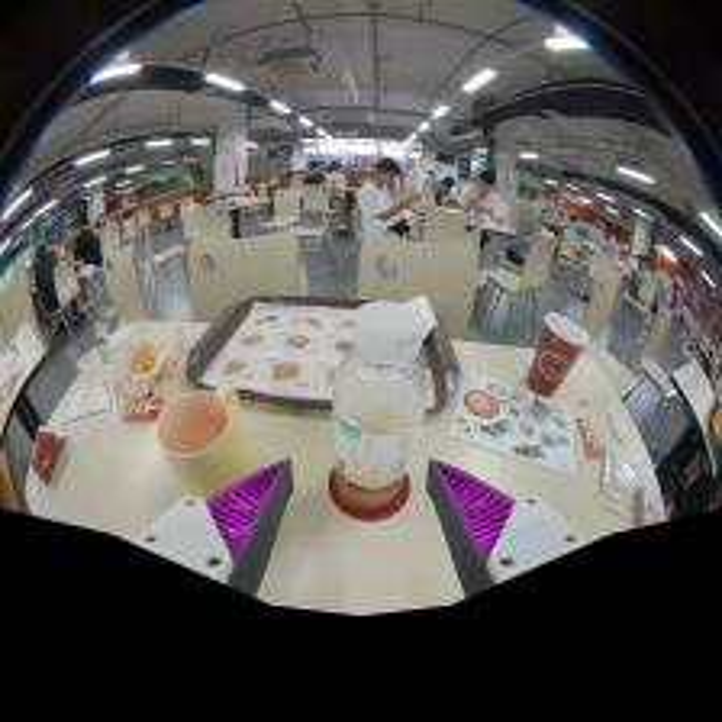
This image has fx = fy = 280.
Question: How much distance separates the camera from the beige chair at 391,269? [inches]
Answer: 28.1

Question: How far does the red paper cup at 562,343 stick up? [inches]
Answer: 4.7

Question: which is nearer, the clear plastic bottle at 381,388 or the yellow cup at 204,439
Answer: clear plastic bottle

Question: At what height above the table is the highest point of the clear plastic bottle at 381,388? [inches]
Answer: 8.2

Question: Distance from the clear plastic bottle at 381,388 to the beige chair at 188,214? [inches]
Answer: 146.8

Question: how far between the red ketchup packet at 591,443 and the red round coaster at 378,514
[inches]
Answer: 14.4

